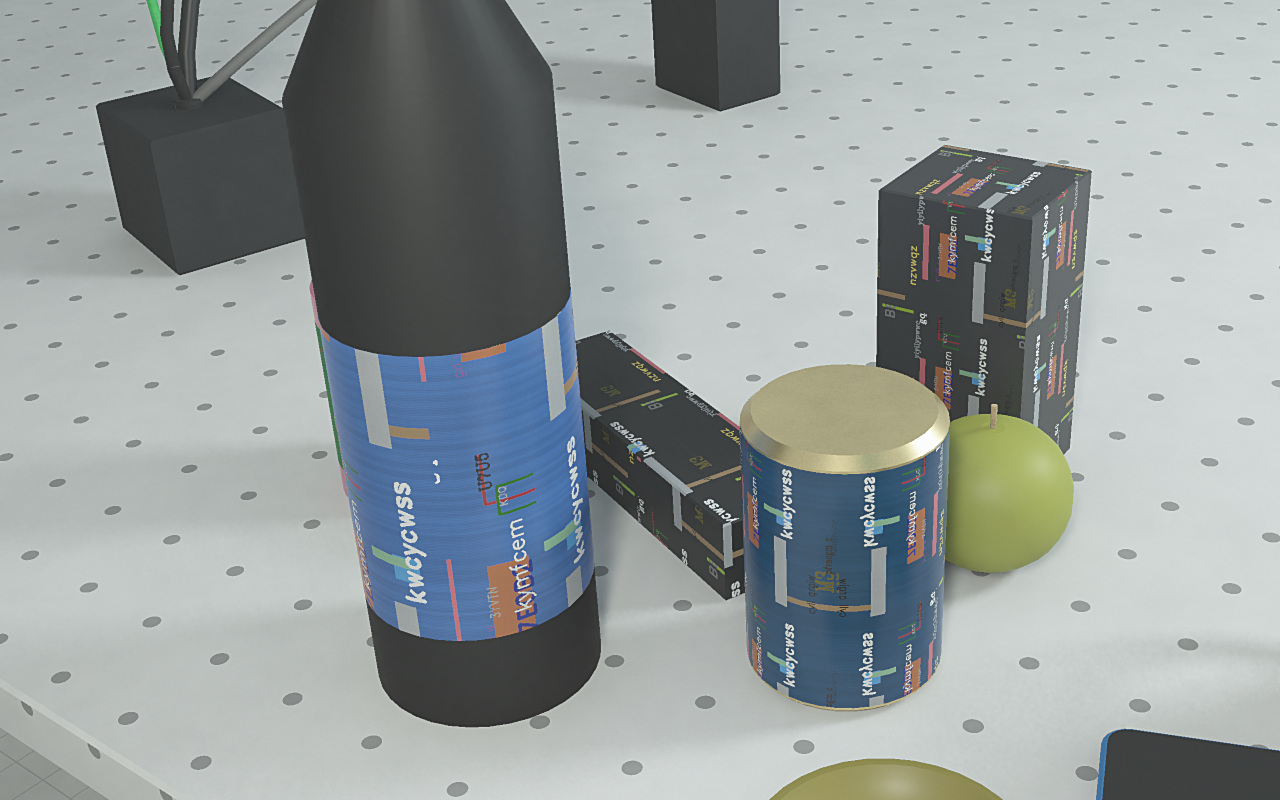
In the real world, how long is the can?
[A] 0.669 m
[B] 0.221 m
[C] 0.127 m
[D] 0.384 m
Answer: C
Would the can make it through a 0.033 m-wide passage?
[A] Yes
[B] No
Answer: B
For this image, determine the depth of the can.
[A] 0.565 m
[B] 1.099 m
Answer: A
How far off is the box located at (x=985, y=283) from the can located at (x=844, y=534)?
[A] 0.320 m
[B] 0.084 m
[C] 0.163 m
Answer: C
